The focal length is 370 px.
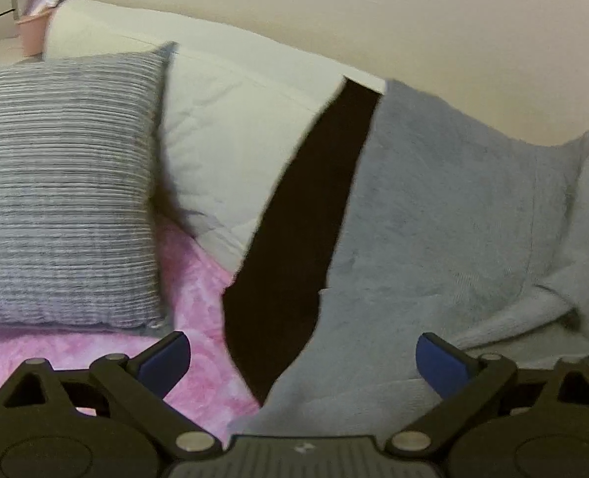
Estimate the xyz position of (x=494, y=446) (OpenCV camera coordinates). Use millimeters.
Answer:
(36, 38, 53)

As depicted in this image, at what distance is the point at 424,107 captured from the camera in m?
0.341

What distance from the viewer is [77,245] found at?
39.1cm

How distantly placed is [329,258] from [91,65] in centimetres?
40.6

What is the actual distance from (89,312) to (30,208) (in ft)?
0.490

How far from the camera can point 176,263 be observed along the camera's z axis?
535mm

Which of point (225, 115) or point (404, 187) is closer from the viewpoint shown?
point (404, 187)

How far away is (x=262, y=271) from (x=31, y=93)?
38.6 centimetres

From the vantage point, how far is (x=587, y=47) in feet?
0.892

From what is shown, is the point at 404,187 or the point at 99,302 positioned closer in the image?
the point at 404,187

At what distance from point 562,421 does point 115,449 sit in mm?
87

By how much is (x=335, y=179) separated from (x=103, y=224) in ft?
0.912

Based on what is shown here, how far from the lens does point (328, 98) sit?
376 mm

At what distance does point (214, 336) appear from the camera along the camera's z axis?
0.466 m

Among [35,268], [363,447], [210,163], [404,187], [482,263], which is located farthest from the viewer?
[210,163]

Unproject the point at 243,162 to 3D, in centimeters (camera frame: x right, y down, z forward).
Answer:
(-6.0, -9.0, 43.2)

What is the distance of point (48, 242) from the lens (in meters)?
0.375

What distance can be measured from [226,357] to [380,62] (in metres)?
0.440

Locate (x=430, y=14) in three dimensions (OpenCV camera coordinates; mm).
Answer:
(164, -280, 380)

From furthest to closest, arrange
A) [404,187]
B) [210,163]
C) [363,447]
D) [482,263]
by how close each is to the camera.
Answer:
1. [210,163]
2. [404,187]
3. [482,263]
4. [363,447]

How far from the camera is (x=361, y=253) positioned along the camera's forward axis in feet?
0.973

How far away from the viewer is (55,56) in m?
0.694

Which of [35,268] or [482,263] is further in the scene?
[35,268]
